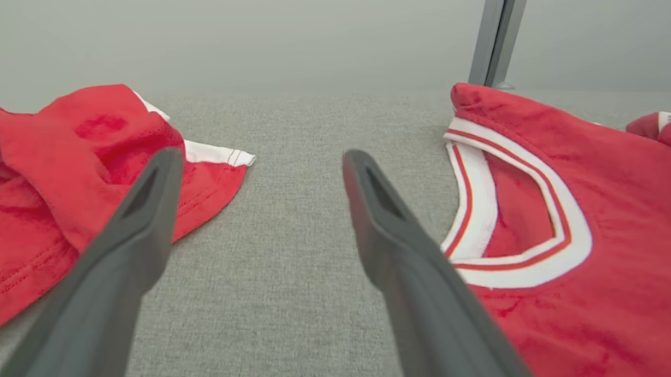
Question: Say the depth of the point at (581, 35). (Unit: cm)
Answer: 70.5

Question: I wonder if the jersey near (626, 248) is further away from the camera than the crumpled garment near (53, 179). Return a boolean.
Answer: True

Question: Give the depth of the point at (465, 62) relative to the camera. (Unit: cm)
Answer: 72.5

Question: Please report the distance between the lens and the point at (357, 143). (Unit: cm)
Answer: 34.9

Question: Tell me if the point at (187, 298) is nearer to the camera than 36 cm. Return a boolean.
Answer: True

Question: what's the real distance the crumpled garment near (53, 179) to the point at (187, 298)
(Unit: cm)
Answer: 10.1

